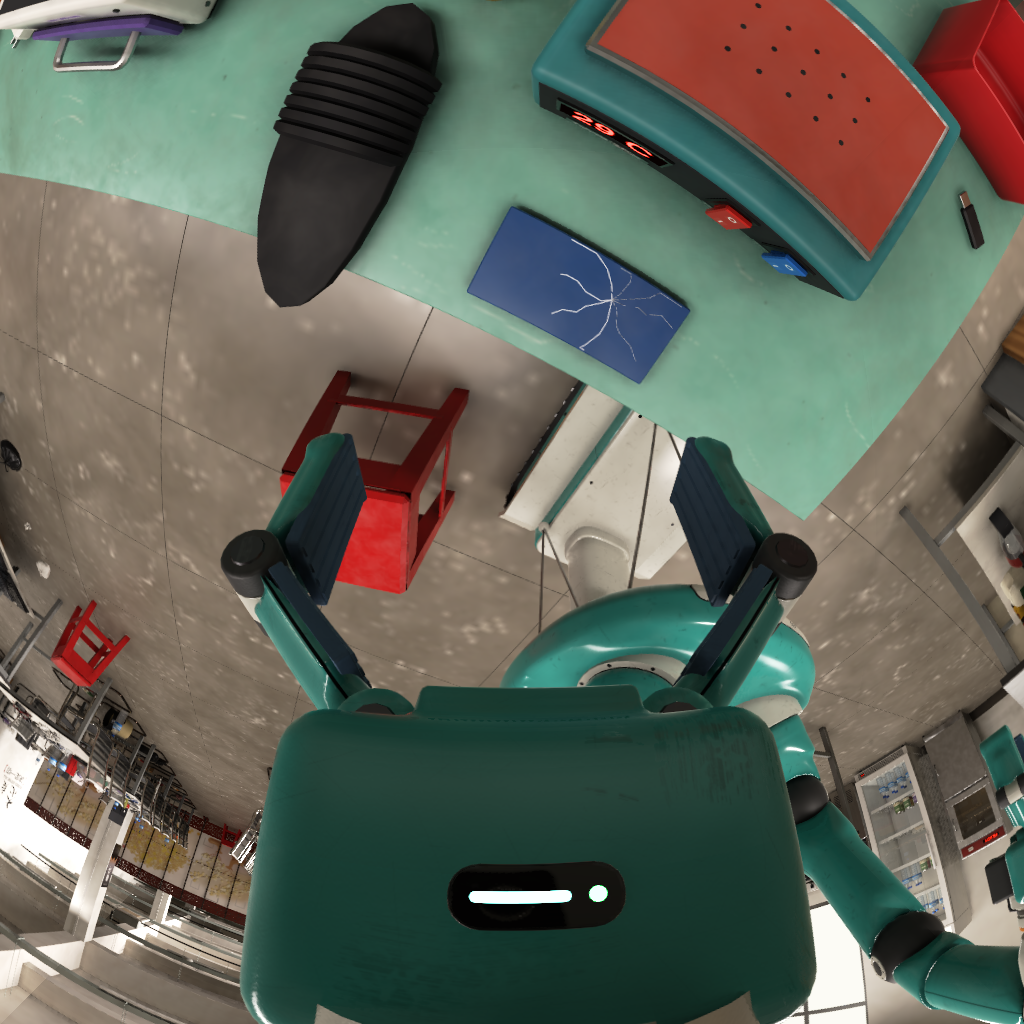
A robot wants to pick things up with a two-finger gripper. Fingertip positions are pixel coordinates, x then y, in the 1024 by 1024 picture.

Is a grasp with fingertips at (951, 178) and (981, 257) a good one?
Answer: Yes

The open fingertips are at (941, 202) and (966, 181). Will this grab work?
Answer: No

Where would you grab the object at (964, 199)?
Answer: [[956, 233], [979, 208]]

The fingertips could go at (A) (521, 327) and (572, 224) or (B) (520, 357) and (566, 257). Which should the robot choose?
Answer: A

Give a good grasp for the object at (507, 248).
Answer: [[550, 344], [611, 244]]

